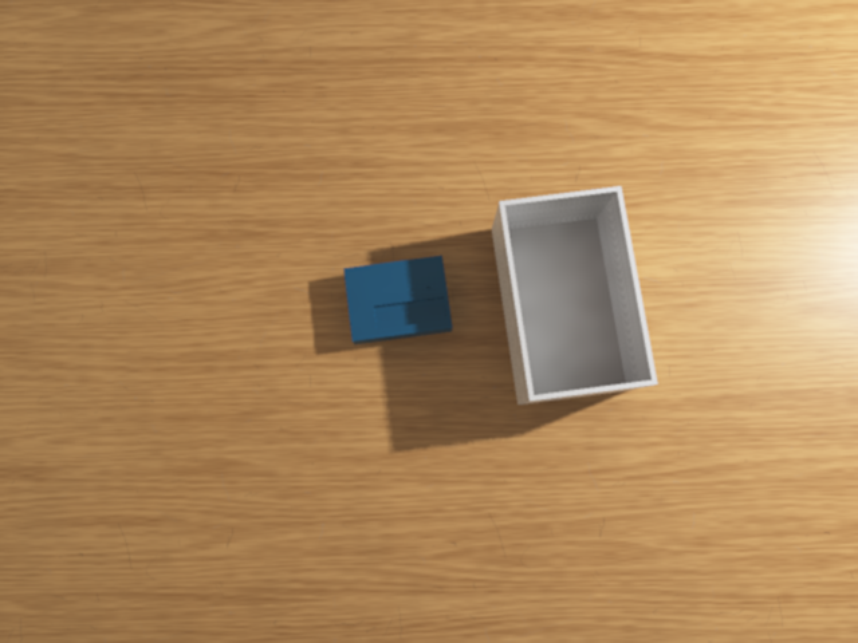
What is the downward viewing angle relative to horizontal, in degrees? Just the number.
81

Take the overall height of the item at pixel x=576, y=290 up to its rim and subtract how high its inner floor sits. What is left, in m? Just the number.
0.09

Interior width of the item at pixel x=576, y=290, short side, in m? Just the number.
0.12

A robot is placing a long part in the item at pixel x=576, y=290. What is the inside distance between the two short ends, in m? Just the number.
0.19

